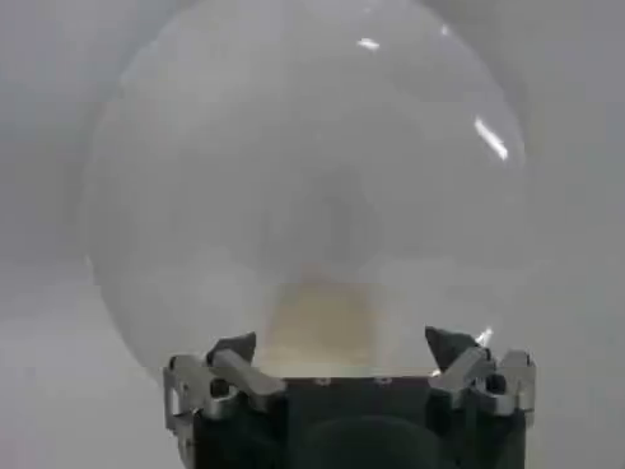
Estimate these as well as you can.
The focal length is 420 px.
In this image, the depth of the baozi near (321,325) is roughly 30.2 centimeters.
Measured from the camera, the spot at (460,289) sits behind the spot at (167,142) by 5.2 centimeters.
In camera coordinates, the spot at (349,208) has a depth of 30.0 centimeters.
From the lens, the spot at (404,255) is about 31.1 centimeters away.
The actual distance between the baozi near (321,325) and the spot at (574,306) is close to 21.9 centimeters.
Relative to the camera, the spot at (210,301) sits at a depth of 28.7 centimeters.
